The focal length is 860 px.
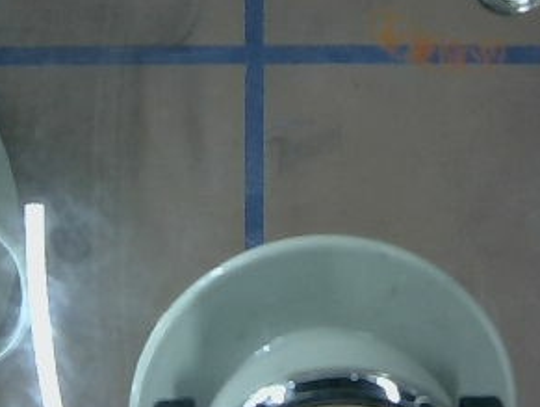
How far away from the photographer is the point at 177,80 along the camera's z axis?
1.427 ft

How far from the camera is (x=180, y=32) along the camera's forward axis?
1.402 ft

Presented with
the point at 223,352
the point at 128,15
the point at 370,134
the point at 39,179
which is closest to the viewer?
the point at 223,352

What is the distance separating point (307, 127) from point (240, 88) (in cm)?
4.1

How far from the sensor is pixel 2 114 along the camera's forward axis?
375 millimetres

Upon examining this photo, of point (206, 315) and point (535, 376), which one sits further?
point (535, 376)

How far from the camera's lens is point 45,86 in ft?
1.263

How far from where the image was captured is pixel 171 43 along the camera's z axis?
1.406 ft

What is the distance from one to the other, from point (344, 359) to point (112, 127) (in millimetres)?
309

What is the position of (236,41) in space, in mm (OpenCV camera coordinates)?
(-17, -82, 433)

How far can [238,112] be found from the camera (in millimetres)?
445

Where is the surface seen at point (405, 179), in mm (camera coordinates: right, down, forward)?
(72, -13, 455)

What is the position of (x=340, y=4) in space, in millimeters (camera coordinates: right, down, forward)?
(36, -100, 426)

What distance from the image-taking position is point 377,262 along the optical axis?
16.5 cm

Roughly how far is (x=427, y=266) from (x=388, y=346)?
0.061 ft

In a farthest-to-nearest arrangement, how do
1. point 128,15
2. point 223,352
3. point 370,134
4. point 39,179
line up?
point 370,134
point 128,15
point 39,179
point 223,352

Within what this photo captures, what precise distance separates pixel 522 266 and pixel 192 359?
33.4 cm

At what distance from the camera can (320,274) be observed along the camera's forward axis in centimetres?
16.3

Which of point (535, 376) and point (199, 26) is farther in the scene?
point (535, 376)

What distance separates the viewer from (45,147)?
0.379 meters

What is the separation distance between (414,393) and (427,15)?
0.319 meters
